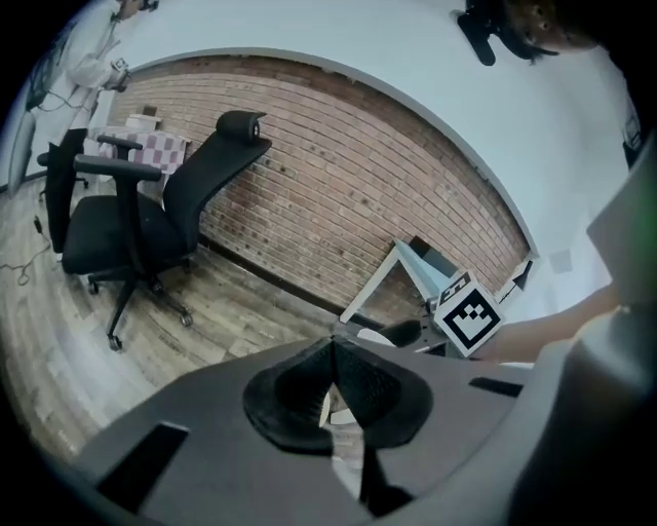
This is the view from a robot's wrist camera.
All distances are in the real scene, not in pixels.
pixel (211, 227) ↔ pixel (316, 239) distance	82.5 centimetres
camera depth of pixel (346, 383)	8.3 centimetres
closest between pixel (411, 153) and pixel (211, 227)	pixel (411, 153)
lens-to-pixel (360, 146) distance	72.2 centimetres
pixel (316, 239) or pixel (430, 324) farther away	pixel (316, 239)
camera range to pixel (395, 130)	66.1 centimetres
